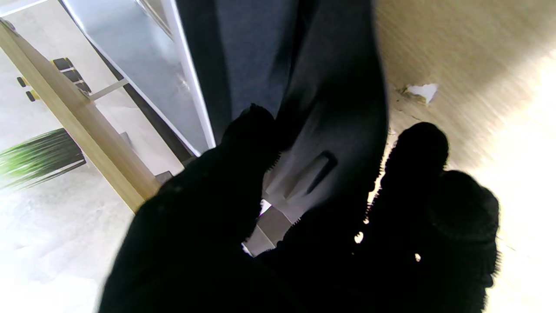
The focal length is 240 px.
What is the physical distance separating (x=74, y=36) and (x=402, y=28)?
74.7cm

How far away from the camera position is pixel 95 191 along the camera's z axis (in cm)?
42.4

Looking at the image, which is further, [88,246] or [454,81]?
[88,246]

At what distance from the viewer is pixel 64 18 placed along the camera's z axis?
557 mm

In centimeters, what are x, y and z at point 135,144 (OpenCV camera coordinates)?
(-30.9, -2.9, 48.9)

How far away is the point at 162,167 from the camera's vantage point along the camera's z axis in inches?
19.46

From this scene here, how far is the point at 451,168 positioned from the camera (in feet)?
0.410

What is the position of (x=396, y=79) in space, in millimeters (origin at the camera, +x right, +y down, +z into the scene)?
(54, -38, 115)

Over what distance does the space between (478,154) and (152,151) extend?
0.536 meters

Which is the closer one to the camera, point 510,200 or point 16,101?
point 510,200

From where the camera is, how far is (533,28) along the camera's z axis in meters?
0.071

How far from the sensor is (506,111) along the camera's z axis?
9.1cm

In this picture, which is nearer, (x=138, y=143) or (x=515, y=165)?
(x=515, y=165)

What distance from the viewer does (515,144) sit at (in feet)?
0.314

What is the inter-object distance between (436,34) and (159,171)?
1.688 feet

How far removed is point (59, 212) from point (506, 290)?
577 mm

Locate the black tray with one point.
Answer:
(329,86)

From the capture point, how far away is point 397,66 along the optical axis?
11.0 cm
